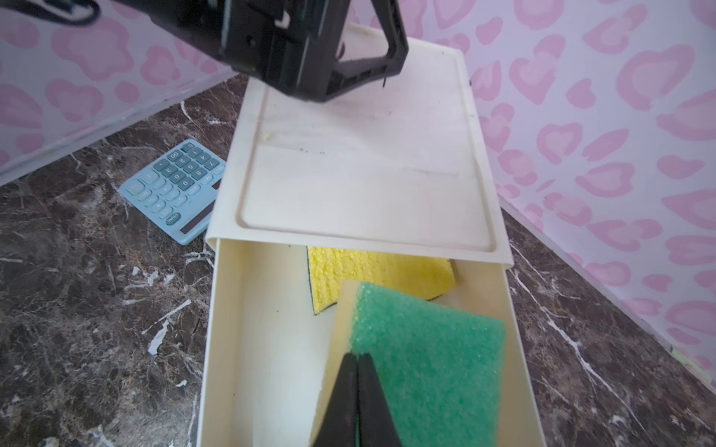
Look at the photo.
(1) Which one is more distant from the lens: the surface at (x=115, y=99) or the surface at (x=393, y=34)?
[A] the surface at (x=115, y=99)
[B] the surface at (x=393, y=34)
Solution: [A] the surface at (x=115, y=99)
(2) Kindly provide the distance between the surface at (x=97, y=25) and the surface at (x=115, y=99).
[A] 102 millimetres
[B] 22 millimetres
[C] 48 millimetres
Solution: [A] 102 millimetres
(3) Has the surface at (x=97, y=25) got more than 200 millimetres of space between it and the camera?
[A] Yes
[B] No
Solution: [A] Yes
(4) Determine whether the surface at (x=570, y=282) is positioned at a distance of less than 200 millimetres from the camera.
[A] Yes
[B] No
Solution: [B] No
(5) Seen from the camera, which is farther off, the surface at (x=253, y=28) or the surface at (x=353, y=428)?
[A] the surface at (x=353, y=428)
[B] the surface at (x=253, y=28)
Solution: [B] the surface at (x=253, y=28)
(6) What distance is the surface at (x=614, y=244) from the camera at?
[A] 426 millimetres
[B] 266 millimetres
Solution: [A] 426 millimetres
